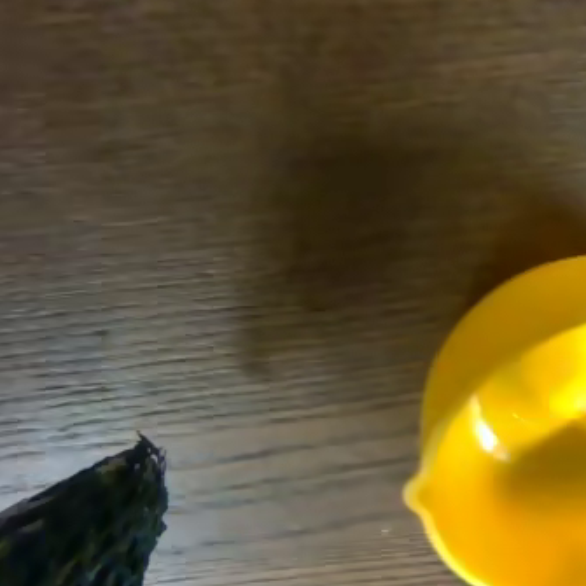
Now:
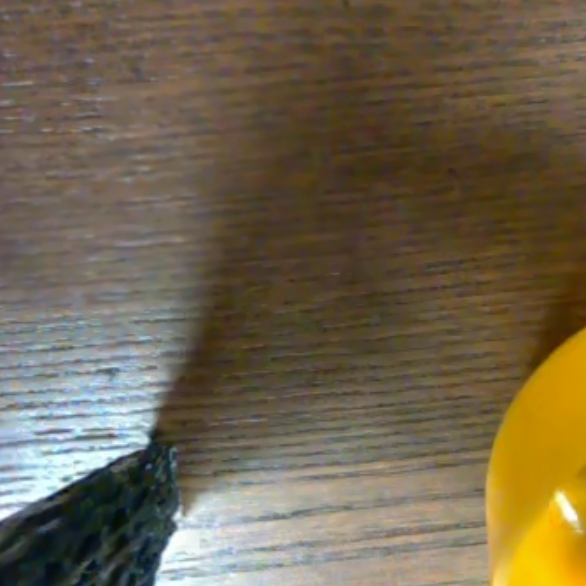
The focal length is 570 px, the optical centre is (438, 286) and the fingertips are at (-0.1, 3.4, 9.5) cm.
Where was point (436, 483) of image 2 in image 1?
[379, 422]
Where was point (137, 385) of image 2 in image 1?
[125, 344]
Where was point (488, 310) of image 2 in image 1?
[417, 273]
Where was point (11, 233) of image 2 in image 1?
[20, 217]
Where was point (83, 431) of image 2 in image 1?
[78, 386]
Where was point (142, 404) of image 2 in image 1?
[131, 361]
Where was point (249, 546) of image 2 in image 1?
[223, 485]
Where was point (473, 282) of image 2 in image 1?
[403, 250]
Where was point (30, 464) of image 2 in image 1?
[32, 417]
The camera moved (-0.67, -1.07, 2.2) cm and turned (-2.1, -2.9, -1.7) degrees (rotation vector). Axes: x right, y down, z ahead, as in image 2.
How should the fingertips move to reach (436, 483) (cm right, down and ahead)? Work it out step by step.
Same point in image 1: (379, 422)
Lens distortion: small
Corrected for the turn = (379, 422) rotated by (2.1, 2.9, 1.7) degrees = (405, 398)
Disparity in y = 398 − 483 = -85 px
Pixels from centre = 398 − 286 = 112 px
Depth = (focal length × move down − pixels from centre × move ahead) / disparity = (570 × (-1.07) − 112 × 2.2) / (-85) = (-609.9 − 246.4) / (-85) = -856.3 / (-85) = 10.1 cm
Right of the camera = (x − centre x) × depth / focal length = (436 − 438) × 10.1 / 570 = 0.0 cm
Down from the camera = (y − centre y) × depth / focal length = (483 − 286) × 10.1 / 570 = 3.5 cm
Offset = (right, down, depth) − fingertips = (0.0, 3.5, 10.1) − (-0.1, 3.4, 9.5) = (0.1, 0.1, 0.6) cm
Would closing now pinch that exact spot? yes
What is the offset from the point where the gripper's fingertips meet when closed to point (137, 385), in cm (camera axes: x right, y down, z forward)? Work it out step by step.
Same point in image 1: (125, 344)
Lens distortion: small
Corrected for the turn = (125, 344) rotated by (2.1, 2.9, 1.7) degrees = (161, 313)
Disparity in y = 313 − 385 = -72 px
Pixels from centre = 313 − 286 = 27 px
Depth = (focal length × move down − pixels from centre × move ahead) / disparity = (570 × (-1.07) − 27 × 2.2) / (-72) = (-609.9 − 59.4) / (-72) = -669.3 / (-72) = 9.3 cm
Right of the camera = (x − centre x) × depth / focal length = (137 − 438) × 9.3 / 570 = -4.9 cm
Down from the camera = (y − centre y) × depth / focal length = (385 − 286) × 9.3 / 570 = 1.6 cm
Offset = (right, down, depth) − fingertips = (-4.9, 1.6, 9.3) − (-0.1, 3.4, 9.5) = (-4.8, -1.8, -0.2) cm
Would closing now pinch that exact spot? maybe
